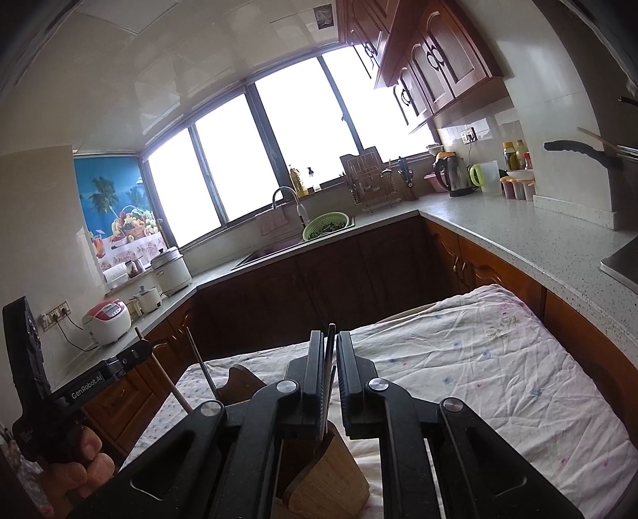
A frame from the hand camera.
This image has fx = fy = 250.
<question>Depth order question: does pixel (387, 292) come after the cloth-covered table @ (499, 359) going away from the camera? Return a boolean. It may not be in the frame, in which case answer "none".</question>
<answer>True.</answer>
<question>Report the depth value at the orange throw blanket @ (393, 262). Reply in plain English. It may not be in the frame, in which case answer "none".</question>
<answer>none</answer>
